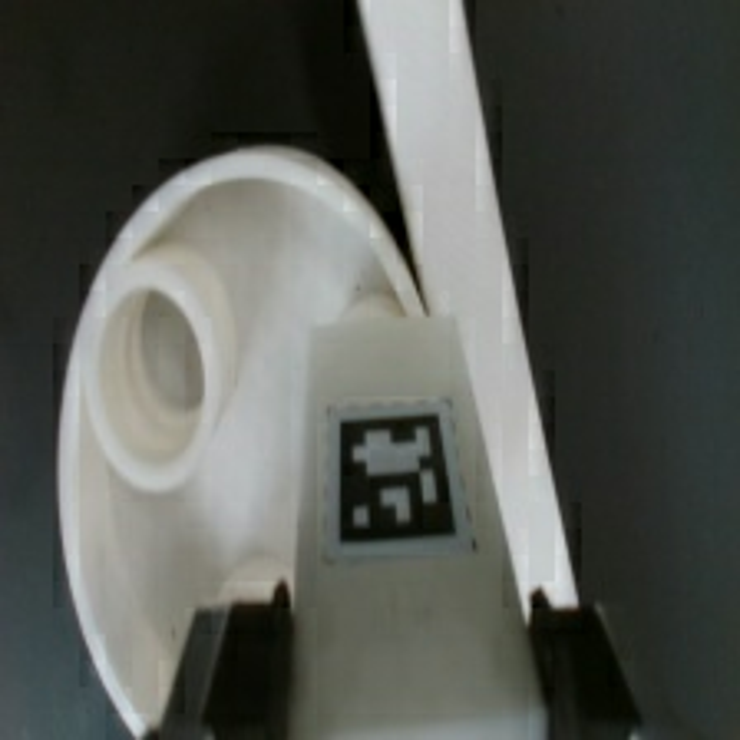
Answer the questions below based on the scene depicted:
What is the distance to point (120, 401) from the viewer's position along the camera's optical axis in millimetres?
141

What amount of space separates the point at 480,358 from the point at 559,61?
5.8 centimetres

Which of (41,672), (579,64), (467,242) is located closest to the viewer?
(467,242)

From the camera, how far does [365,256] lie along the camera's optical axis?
0.484 feet

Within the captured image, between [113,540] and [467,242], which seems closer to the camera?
[467,242]

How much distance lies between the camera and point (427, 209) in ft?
0.41

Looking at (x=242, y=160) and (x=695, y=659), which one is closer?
(x=242, y=160)

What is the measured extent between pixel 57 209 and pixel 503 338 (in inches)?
4.94

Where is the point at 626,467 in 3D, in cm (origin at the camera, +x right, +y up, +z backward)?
(8.2, -1.9, -17.1)

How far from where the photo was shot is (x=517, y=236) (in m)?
0.16

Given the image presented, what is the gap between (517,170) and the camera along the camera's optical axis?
0.506 ft

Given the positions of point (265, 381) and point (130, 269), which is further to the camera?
point (265, 381)

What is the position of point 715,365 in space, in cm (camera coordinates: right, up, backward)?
(10.8, 0.0, -16.7)

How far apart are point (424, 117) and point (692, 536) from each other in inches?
5.02

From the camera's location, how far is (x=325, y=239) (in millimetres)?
149

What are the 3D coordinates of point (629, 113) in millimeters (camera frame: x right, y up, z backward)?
(74, 41, -153)

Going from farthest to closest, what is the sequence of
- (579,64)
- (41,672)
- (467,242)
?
(41,672) → (579,64) → (467,242)

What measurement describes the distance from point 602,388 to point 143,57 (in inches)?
5.79

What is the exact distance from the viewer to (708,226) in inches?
6.29

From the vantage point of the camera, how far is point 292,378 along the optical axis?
0.503 ft

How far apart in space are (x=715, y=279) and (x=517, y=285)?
6.2 cm

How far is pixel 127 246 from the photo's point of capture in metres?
0.13
